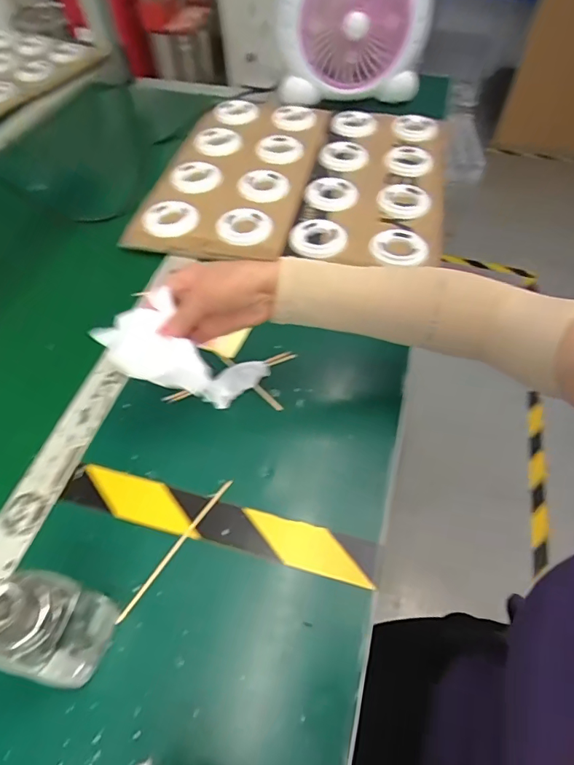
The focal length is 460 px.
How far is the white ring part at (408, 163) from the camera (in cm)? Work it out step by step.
Opposite edges: (384, 159), (433, 164)
Actual size ≈ 8.1 cm
Apparent size = √((433 - 384)² + (164 - 159)²) = 49 px
Depth = focal length × actual size / apparent size = 460 × 8.1 / 49 = 76.0 cm
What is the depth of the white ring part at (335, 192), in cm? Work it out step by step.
Opposite edges: (305, 190), (358, 199)
Actual size ≈ 8.0 cm
Apparent size = √((358 - 305)² + (199 - 190)²) = 54 px
Depth = focal length × actual size / apparent size = 460 × 8.0 / 54 = 68.1 cm
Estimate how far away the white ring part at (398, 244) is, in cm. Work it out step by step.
Opposite edges: (368, 245), (428, 249)
Actual size ≈ 8.0 cm
Apparent size = √((428 - 368)² + (249 - 245)²) = 60 px
Depth = focal length × actual size / apparent size = 460 × 8.0 / 60 = 61.3 cm
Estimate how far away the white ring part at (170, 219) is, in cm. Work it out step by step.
Opposite edges: (140, 219), (199, 219)
Actual size ≈ 8.3 cm
Apparent size = 199 - 140 = 59 px
Depth = focal length × actual size / apparent size = 460 × 8.3 / 59 = 64.7 cm
